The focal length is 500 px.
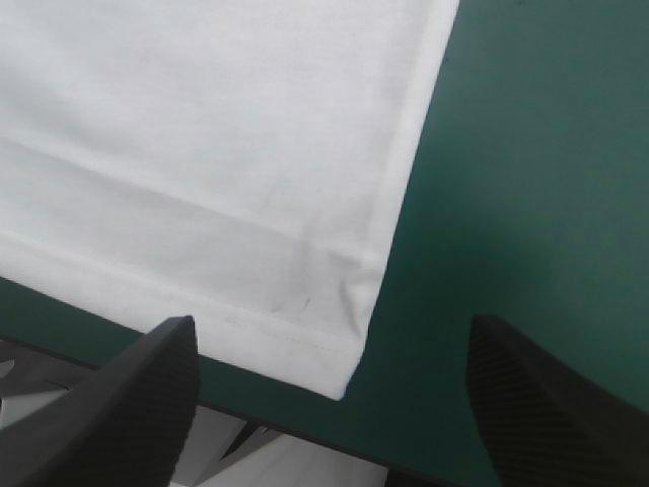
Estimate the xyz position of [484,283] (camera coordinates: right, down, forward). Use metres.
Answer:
(0.056, 0.022, 0.175)

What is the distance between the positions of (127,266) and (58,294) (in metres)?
0.033

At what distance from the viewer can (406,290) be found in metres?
0.181

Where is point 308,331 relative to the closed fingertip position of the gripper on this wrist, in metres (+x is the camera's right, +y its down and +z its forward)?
(-0.007, 0.010, 0.068)

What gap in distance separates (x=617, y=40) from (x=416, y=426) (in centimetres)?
14.7

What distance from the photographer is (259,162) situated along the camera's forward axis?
18.4cm

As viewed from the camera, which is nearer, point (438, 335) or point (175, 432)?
point (175, 432)

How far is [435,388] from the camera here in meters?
0.183

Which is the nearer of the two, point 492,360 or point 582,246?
point 492,360

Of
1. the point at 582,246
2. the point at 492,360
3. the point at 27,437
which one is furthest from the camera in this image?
the point at 582,246

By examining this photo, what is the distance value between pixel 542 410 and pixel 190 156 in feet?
0.480

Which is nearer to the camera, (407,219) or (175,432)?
(175,432)

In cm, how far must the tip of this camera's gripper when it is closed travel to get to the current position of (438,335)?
7.1

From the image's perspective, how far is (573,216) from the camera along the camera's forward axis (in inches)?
6.57

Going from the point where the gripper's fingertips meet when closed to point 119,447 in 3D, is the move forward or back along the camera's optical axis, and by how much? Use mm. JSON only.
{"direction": "back", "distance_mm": 41}

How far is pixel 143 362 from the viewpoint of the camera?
9.5cm

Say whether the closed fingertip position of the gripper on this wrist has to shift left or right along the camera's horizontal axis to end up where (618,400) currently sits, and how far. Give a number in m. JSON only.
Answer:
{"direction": "right", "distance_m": 0.046}

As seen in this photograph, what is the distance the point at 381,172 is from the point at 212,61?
2.87 inches

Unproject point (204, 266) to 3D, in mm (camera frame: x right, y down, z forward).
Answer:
(-46, 18, 194)

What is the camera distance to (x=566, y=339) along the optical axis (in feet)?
0.566

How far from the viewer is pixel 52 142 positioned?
0.650 feet

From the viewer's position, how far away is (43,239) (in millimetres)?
205

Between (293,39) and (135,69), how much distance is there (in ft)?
0.202

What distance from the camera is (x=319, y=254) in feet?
0.607

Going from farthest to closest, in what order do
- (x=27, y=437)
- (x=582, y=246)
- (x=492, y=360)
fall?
1. (x=582, y=246)
2. (x=492, y=360)
3. (x=27, y=437)

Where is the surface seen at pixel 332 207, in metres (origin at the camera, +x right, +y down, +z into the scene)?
(0.003, -0.005, 0.181)

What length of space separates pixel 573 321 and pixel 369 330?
69 millimetres
